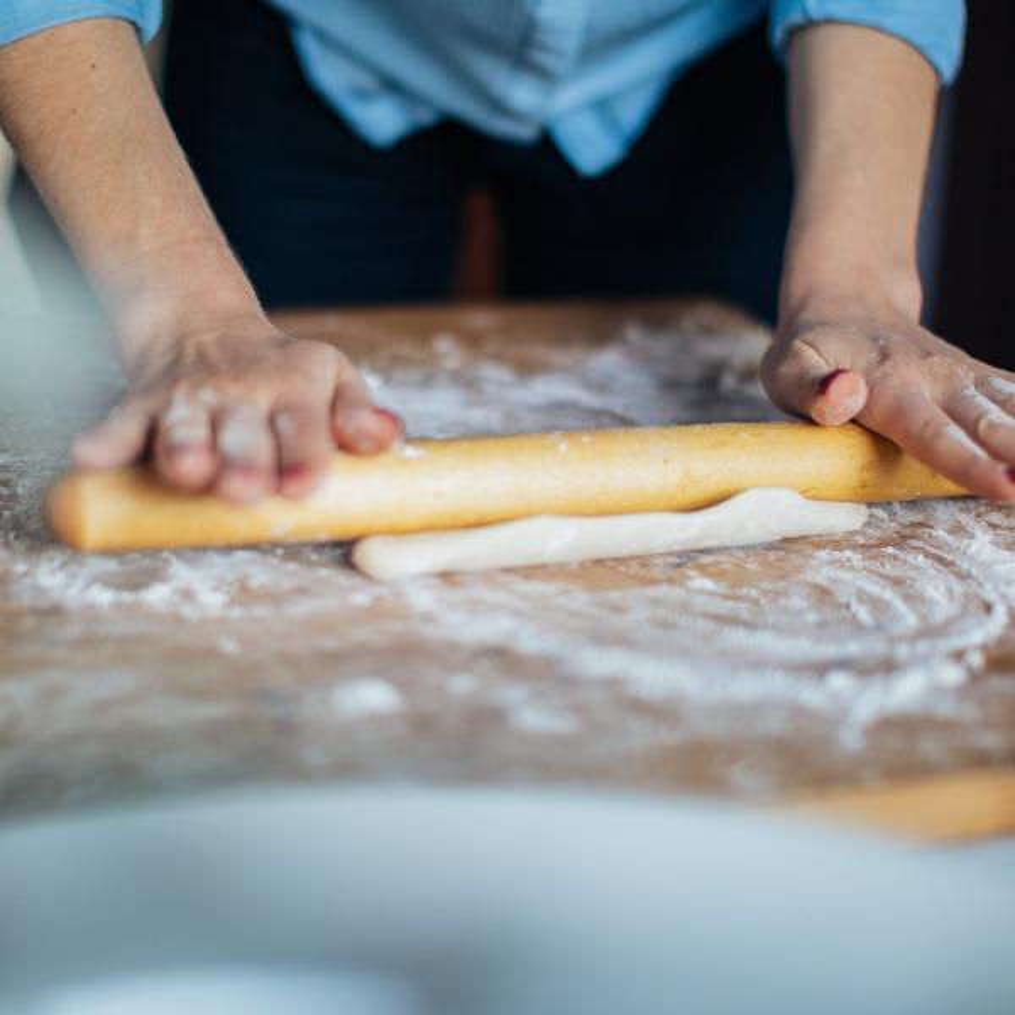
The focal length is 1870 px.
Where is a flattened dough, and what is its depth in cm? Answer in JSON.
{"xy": [606, 535], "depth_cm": 79.7}
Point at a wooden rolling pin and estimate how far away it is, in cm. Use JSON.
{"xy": [501, 484], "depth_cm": 79.2}
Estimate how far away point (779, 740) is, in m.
0.668
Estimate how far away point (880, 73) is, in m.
1.006
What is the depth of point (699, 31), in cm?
109.3
